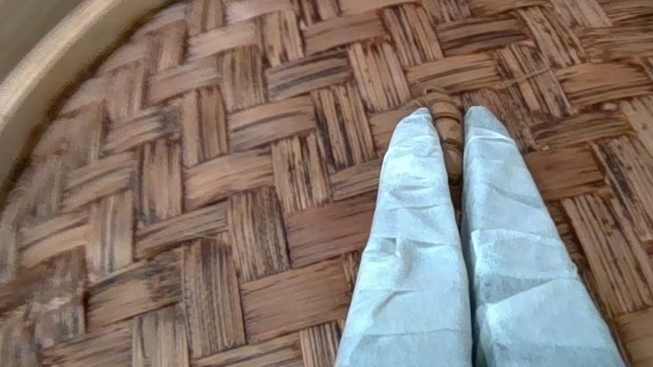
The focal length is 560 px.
What's the distance to point (447,22) from the camera position? In inches, please. No need to be exact. Leave out the unit.
6
What's the distance to point (584,66) from the camera position? In inches, please. No need to be exact. Leave out the unit.
6
What's the distance to point (321,227) from the camera position? In inches, please. No need to be exact. Leave out the unit.
5
What's the distance to point (166,288) from the camera position? In inches, please. No need to be exact. Leave out the unit.
6
